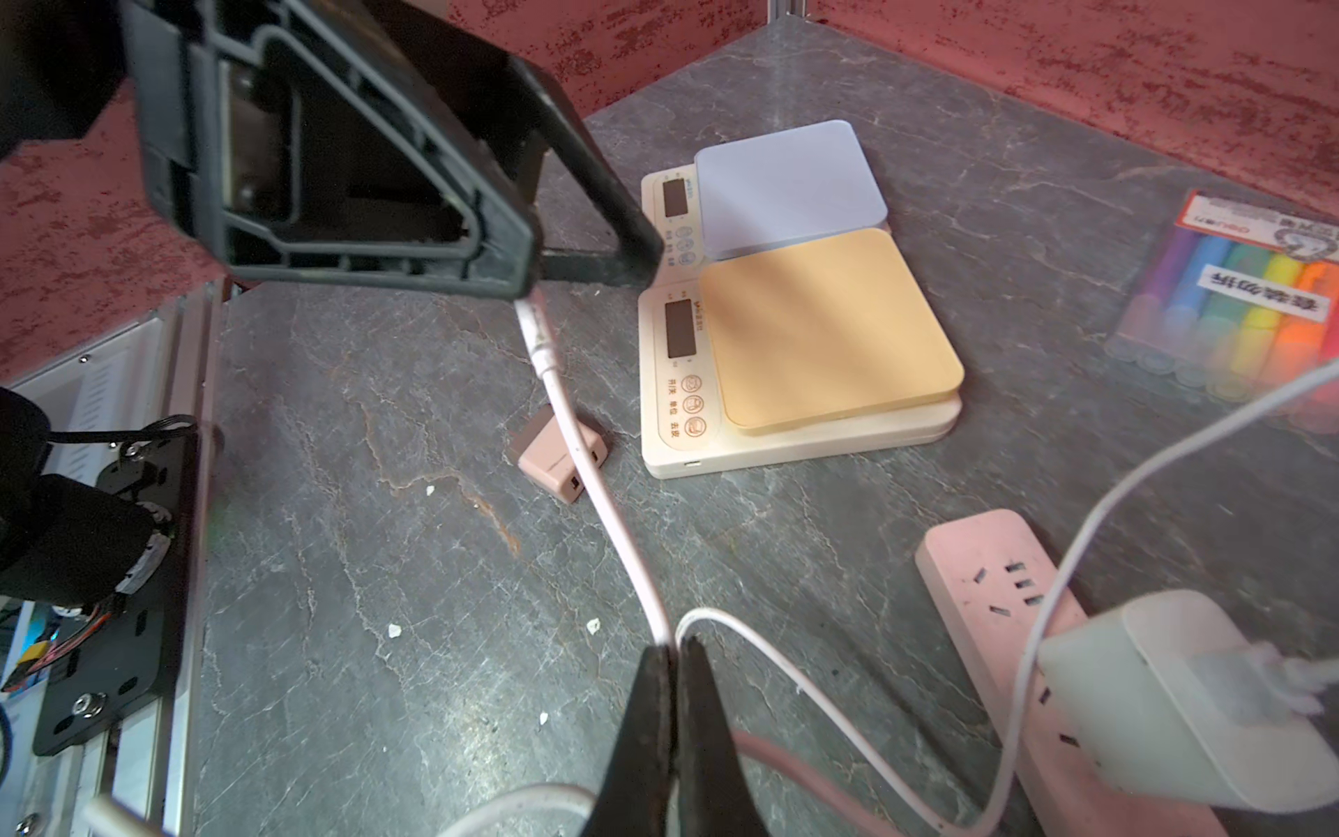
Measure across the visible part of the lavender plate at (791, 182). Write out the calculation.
Real size ≈ 12.5 cm
Opposite edges: (700, 206), (871, 170)
Size in the image = √((871 − 700)² + (206 − 170)²) = 175 px
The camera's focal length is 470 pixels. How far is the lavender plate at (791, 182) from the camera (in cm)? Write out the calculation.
Depth = focal length × real size ÷ size in the image = 470 × 12.5 ÷ 175 = 33.6 cm
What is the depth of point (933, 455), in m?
0.26
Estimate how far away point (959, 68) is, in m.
0.47
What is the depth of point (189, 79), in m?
0.10
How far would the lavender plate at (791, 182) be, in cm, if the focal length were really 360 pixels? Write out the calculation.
Depth = focal length × real size ÷ size in the image = 360 × 12.5 ÷ 175 = 25.7 cm
